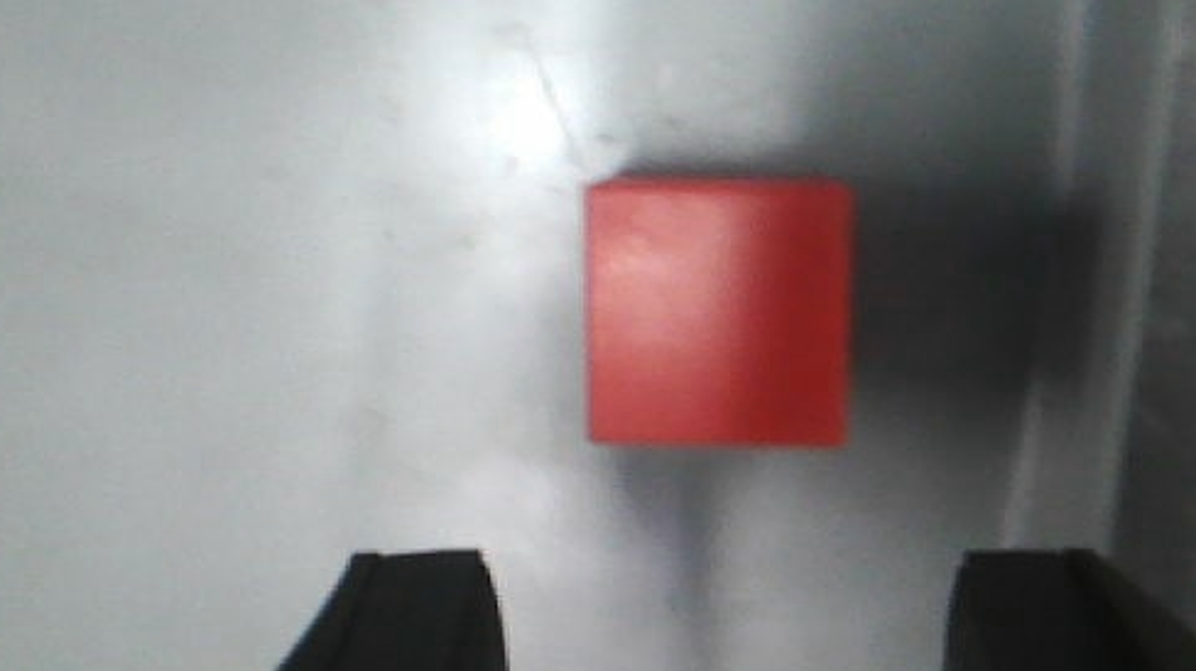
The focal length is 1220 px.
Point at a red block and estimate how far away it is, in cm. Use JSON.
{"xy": [719, 280], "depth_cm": 16.5}
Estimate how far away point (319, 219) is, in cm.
19.6
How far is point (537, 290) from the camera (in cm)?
19.6
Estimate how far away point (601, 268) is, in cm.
16.5
